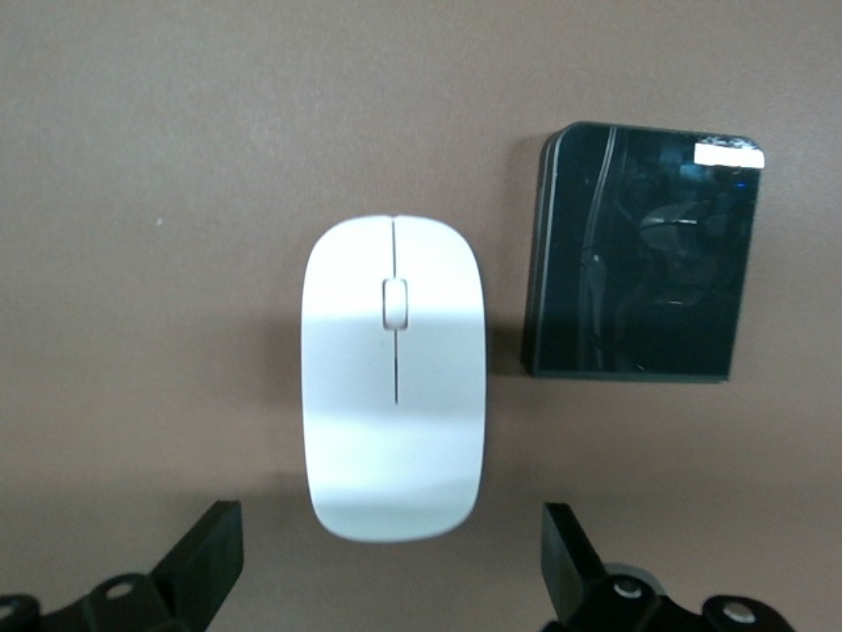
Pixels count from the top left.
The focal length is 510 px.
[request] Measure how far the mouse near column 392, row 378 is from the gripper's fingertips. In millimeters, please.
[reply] 46mm.
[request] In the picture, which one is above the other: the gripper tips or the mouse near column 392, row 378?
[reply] The mouse near column 392, row 378.
